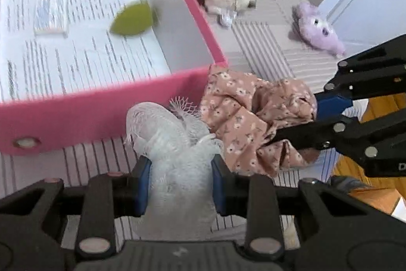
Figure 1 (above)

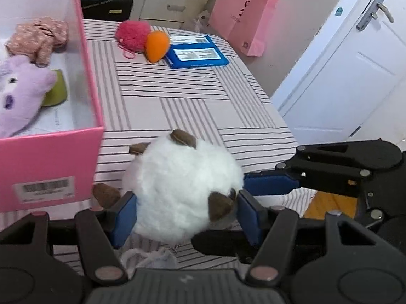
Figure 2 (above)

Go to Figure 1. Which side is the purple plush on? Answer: right
